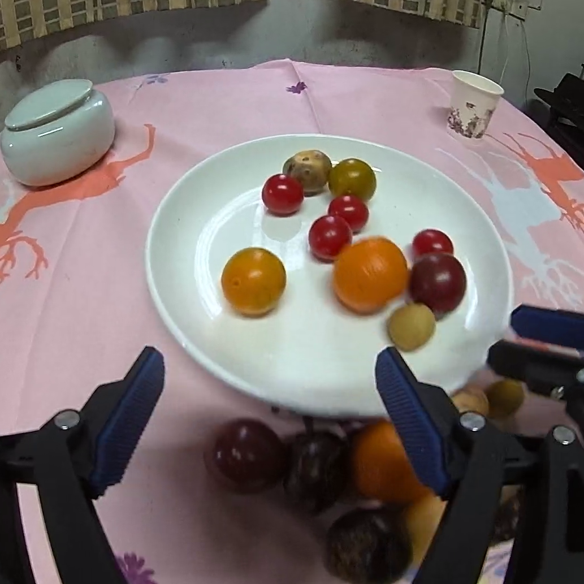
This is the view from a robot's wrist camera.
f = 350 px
A curtain drawn across the picture starting from the right side would cover which first, the pale lidded ceramic jar at (57, 138) or the yellow-orange fruit at (253, 282)?

the yellow-orange fruit

For a product photo, which of the yellow-orange fruit at (253, 282) or the pale lidded ceramic jar at (57, 138) would fit in the smaller light tent?

the yellow-orange fruit

From the camera's view, which side of the yellow-orange fruit at (253, 282) faces away from the paper cup at (475, 109), right or left, so a sideways reach there won't hit the paper cup at (475, 109)?

left

With two side-by-side cameras at this spot, which would have the smaller pixel offset between views: the dark red plum at (437, 282) or the pale lidded ceramic jar at (57, 138)?

the pale lidded ceramic jar

Towing the yellow-orange fruit at (253, 282) and the pale lidded ceramic jar at (57, 138) away from the lens together, is the pale lidded ceramic jar at (57, 138) the trailing one?

no

